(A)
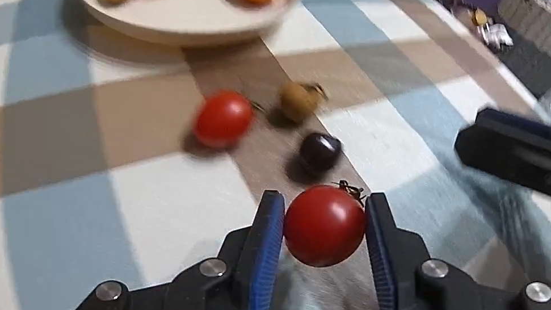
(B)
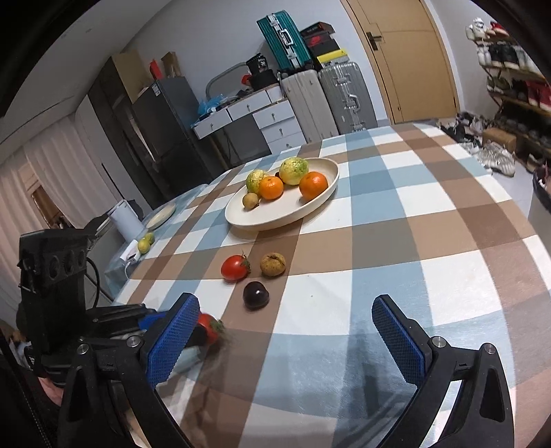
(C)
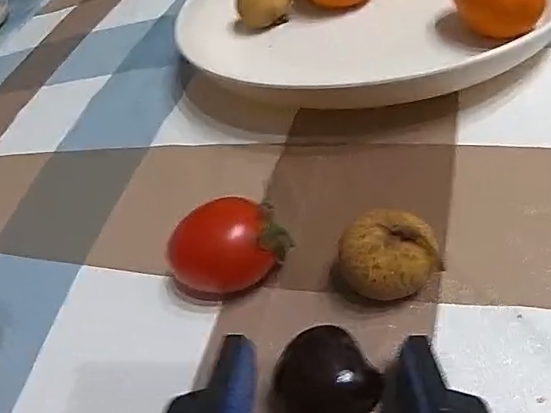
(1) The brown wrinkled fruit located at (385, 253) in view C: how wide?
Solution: Probably around 2.8 cm.
